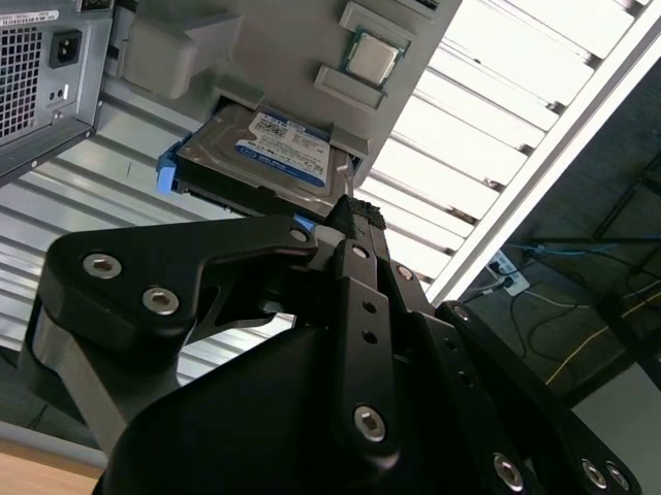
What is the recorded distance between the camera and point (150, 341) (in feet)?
0.221

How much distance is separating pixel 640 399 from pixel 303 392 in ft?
6.349

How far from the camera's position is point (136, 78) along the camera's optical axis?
0.199m

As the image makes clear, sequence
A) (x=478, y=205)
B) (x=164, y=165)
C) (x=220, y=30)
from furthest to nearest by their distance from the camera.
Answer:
(x=478, y=205) > (x=220, y=30) > (x=164, y=165)

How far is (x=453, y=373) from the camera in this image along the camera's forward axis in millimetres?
83

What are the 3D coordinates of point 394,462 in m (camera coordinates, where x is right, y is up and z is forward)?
(0.010, -0.032, 0.060)

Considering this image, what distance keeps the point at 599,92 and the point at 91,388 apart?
0.399 m

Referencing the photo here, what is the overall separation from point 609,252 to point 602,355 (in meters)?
0.529

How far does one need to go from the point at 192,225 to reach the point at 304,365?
0.042m

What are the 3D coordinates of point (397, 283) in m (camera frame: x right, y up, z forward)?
(0.020, -0.011, 0.118)

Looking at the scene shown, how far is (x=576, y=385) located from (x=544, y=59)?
180.3cm

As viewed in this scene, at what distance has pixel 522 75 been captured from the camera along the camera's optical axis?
12.87 inches

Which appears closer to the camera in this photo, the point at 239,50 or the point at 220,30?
the point at 220,30

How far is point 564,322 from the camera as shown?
1.527 meters

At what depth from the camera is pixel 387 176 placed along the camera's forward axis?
14.89 inches

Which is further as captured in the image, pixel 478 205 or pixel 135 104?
pixel 478 205

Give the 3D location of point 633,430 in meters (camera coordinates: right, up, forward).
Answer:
(1.125, -0.683, 1.494)

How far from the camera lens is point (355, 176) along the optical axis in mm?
368

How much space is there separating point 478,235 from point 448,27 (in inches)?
7.58

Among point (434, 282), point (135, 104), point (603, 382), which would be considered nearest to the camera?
point (135, 104)

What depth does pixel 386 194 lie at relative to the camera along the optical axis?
1.272 feet

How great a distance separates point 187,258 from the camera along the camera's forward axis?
85 mm

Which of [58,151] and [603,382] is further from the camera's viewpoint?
[603,382]
